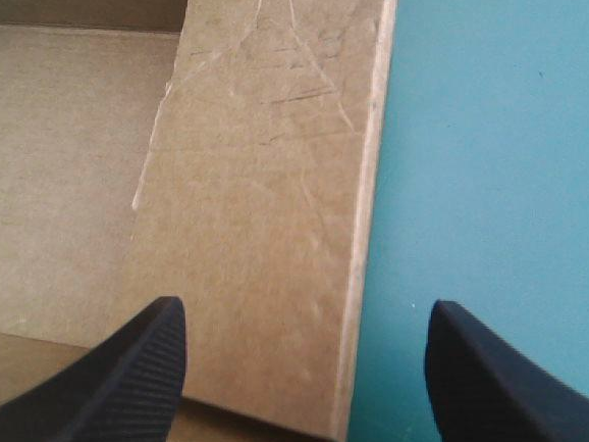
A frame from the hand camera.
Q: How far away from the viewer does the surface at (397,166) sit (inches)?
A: 10.1 in
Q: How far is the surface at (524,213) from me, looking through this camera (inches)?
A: 9.5 in
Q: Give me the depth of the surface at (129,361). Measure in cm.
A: 8.9 cm
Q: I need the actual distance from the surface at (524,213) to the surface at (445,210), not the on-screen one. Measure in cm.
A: 3.6 cm
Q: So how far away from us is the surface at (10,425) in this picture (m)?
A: 0.070 m
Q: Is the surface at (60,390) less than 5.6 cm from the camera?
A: no
